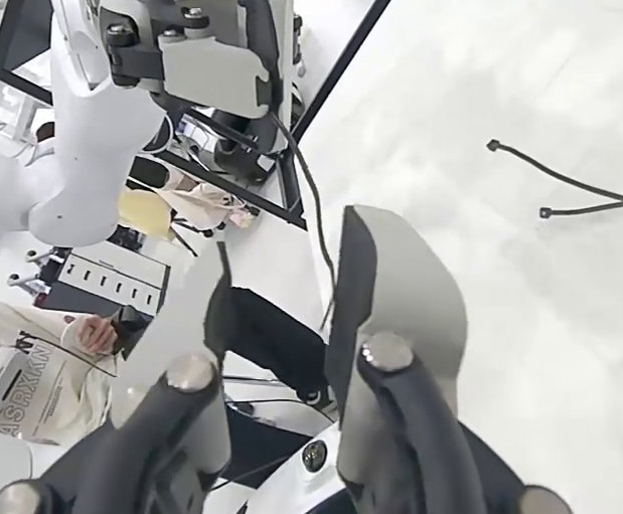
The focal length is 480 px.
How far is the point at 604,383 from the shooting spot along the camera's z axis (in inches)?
7.49

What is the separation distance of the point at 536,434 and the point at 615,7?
0.221 meters

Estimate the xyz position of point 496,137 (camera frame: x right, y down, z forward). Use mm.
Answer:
(112, -70, 297)

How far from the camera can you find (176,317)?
9.8 centimetres

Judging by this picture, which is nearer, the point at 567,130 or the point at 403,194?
the point at 567,130

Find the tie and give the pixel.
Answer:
(586, 210)

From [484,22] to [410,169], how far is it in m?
0.124

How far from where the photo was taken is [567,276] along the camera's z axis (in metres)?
0.222

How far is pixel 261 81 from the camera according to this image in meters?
0.159

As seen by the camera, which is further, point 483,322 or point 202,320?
point 483,322

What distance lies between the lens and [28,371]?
86.1 centimetres

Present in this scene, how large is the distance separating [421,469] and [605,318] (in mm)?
164

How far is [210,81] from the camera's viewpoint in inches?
6.57

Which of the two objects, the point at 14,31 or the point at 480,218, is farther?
the point at 14,31

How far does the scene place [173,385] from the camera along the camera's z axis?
82 mm

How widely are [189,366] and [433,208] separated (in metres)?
0.265

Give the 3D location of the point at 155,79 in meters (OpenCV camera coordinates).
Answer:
(-0.063, -0.068, 0.188)

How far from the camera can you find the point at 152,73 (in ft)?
0.594
